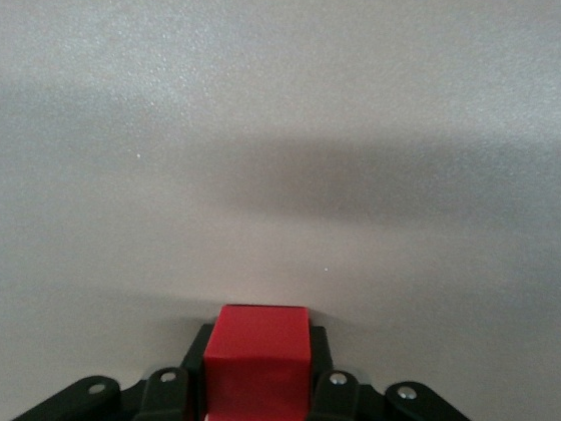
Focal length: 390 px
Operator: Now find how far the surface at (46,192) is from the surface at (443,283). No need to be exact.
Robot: 16 cm.
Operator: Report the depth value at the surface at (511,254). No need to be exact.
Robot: 15 cm.
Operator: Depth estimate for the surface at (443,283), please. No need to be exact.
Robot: 15 cm.
